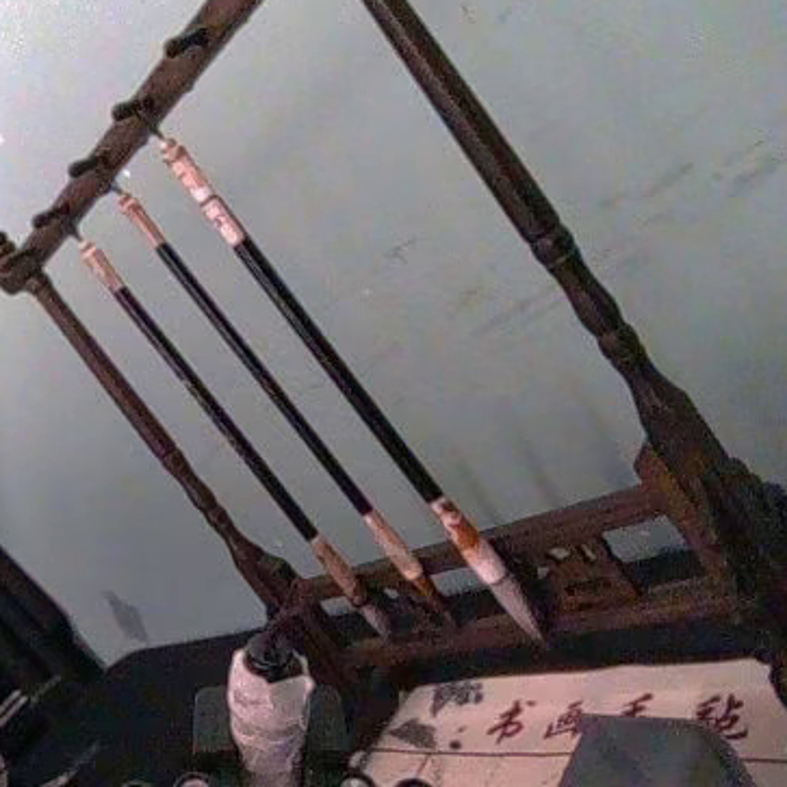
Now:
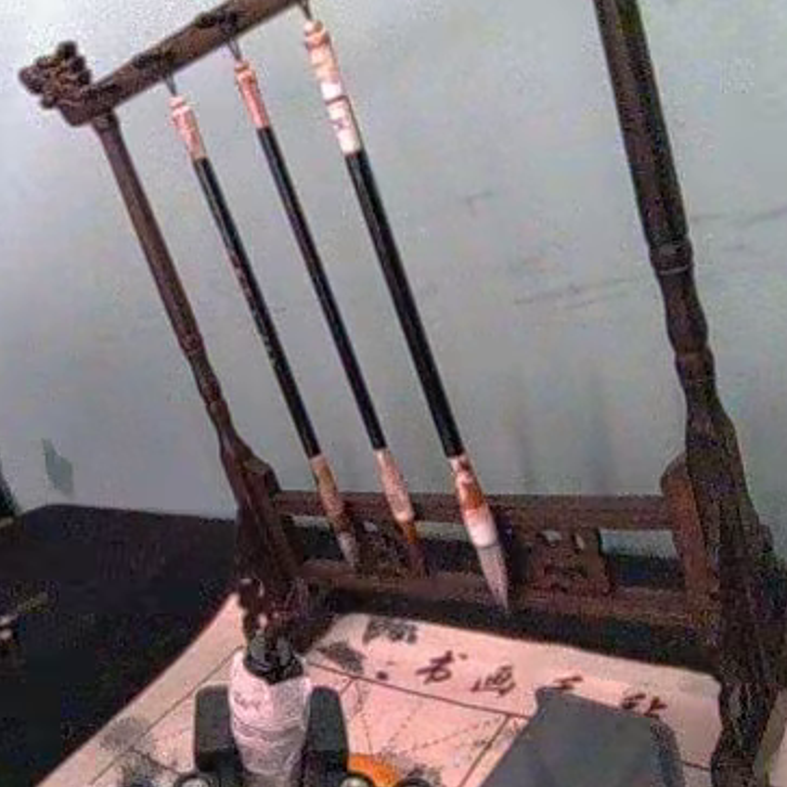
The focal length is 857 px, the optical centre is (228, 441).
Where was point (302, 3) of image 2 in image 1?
[153, 127]
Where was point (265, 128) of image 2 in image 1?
[162, 245]
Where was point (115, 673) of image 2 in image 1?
out of view
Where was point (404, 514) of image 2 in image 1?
[412, 572]
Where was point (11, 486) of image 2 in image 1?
[92, 645]
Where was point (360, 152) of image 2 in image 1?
[246, 241]
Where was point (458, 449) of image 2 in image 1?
[436, 493]
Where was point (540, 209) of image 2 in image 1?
[463, 240]
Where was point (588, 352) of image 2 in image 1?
[559, 361]
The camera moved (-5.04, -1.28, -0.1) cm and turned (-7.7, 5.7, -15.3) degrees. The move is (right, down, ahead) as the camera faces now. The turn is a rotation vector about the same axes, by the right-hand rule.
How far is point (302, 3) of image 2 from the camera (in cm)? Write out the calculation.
In image 1: (153, 127)
Lens distortion: small
Corrected for the turn = (153, 127) rotated by (7.7, -5.7, 15.3) degrees = (168, -35)
Disparity in x = 168 - 302 = -134 px
Pixels from centre = 168 - 228 = -60 px
Depth = (focal length * move right - pixels from centre * move ahead) / disparity = (857 * (-5.04) - (-60) * (-0.1)) / (-134) = (-4319.28 - 6) / (-134) = -4325.28 / (-134) = 32.3 cm
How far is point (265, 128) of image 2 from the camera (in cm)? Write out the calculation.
In image 1: (162, 245)
Lens distortion: small
Corrected for the turn = (162, 245) rotated by (7.7, -5.7, 15.3) degrees = (145, 95)
Disparity in x = 145 - 265 = -120 px
Pixels from centre = 145 - 228 = -83 px
Depth = (focal length * move right - pixels from centre * move ahead) / disparity = (857 * (-5.04) - (-83) * (-0.1)) / (-120) = (-4319.28 - 8.3) / (-120) = -4327.58 / (-120) = 36.1 cm
